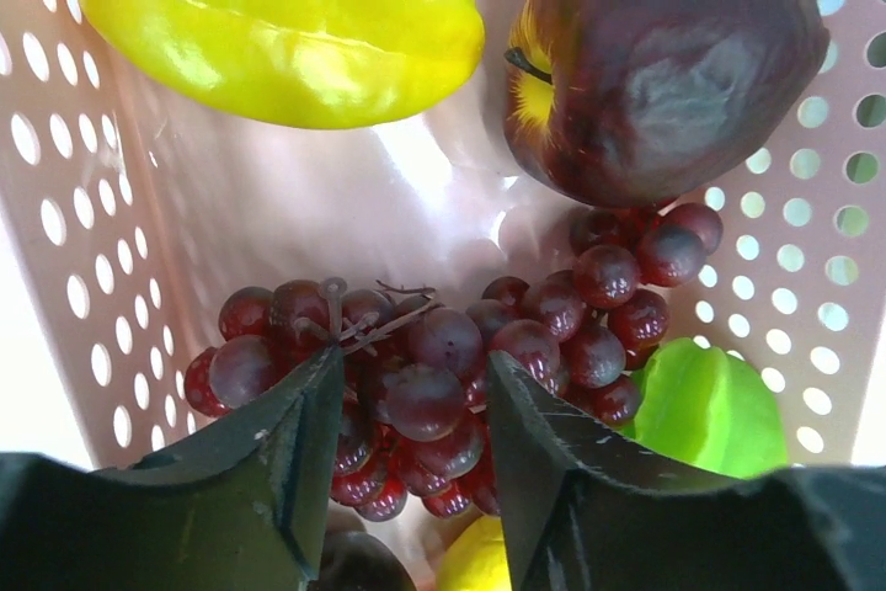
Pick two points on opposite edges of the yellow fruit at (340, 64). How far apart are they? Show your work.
True size ≈ 8.2 cm
Edge pixels: (135, 64), (476, 64)
Apparent size = 476 − 135 = 341 px
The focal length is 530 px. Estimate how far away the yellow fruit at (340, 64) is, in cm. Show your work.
Depth = focal length × true size ÷ apparent size = 530 × 8.2 ÷ 341 = 12.7 cm
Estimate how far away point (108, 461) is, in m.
0.105
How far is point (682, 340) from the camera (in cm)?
18.8
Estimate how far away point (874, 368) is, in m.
0.153
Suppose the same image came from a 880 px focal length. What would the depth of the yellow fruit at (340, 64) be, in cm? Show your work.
Depth = focal length × true size ÷ apparent size = 880 × 8.2 ÷ 341 = 21.2 cm
